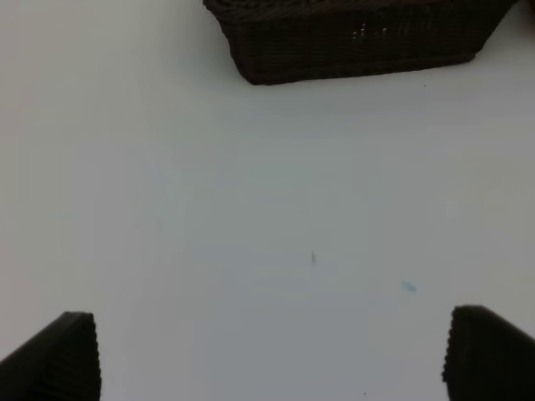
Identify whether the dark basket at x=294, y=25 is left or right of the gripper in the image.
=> right
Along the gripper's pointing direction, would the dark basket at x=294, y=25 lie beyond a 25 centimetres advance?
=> yes
